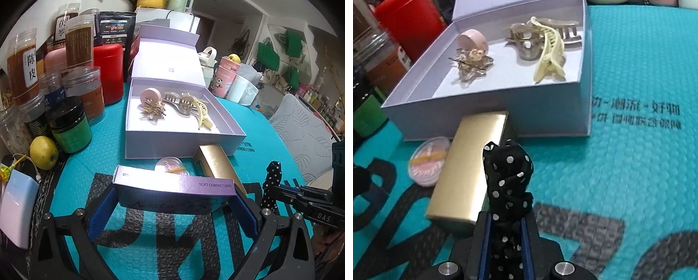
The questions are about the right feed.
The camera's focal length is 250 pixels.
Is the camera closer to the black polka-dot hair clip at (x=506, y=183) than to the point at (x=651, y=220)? yep
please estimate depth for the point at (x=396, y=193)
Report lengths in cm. 24.2 cm
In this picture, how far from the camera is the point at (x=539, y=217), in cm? 18.3 cm
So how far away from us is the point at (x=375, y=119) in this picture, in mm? 330 mm
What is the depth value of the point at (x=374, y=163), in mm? 290 mm
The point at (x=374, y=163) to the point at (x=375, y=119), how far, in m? 0.078 m
